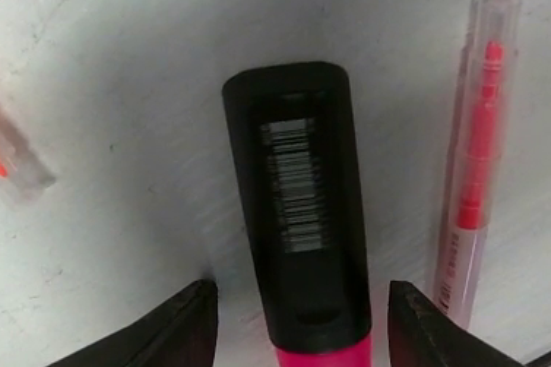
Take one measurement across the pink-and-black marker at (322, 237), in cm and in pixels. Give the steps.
True size ≈ 2.5 cm
Opposite edges: (252, 246), (363, 232)
Apparent size = √((363 − 252)² + (246 − 232)²) = 112 px
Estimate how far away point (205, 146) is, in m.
0.120
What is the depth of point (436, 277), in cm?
16.0
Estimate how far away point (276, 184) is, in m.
0.115
